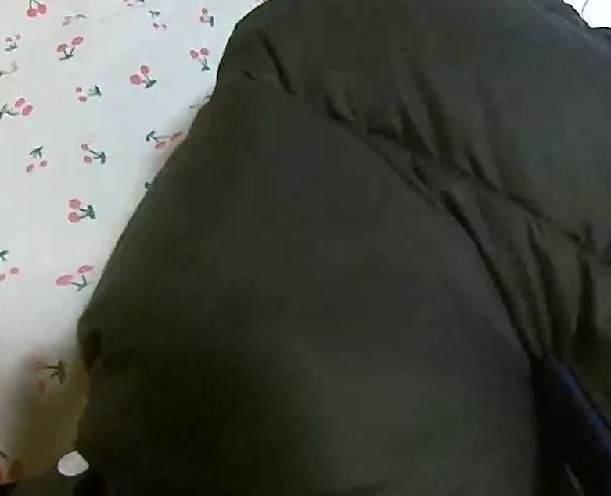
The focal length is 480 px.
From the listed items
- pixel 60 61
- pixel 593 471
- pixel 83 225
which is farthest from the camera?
pixel 60 61

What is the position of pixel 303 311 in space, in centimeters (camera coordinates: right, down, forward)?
(0.0, 1.2, 8.9)

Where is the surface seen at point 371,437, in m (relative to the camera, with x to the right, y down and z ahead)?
(0.011, 0.033, 0.079)

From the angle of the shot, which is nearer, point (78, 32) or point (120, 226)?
point (120, 226)

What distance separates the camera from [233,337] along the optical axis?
8.5cm

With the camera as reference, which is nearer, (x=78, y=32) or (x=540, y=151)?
(x=540, y=151)

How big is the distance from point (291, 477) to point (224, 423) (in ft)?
0.049

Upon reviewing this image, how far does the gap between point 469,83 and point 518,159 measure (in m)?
0.024

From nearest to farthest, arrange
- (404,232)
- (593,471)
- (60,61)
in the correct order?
1. (593,471)
2. (404,232)
3. (60,61)

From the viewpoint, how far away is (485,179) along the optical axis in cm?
10.9

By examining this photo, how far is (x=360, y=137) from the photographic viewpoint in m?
0.116

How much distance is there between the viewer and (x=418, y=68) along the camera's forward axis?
0.116m

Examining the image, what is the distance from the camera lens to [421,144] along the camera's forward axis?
0.372 ft

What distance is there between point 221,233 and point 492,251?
0.061 meters

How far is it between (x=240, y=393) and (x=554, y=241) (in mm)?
79

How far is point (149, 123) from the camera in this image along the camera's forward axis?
0.213m

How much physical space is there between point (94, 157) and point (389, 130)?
138 mm

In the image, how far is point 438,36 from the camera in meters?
0.120

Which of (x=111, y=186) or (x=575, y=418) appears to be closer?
(x=575, y=418)

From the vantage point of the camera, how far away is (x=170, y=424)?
83 mm

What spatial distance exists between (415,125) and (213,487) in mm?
93

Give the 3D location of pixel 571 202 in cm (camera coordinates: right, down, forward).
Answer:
(6.5, -1.1, 10.5)

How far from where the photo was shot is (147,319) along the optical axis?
0.298ft
